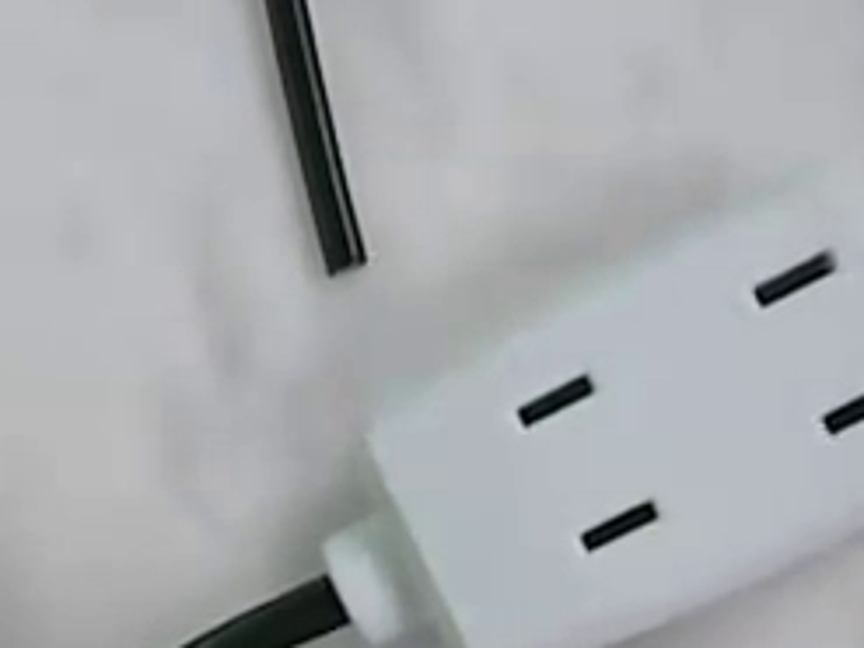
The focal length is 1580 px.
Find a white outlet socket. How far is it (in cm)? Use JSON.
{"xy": [666, 439], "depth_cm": 12.8}
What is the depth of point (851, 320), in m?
0.13
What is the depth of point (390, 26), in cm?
15.4
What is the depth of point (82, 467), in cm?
15.8
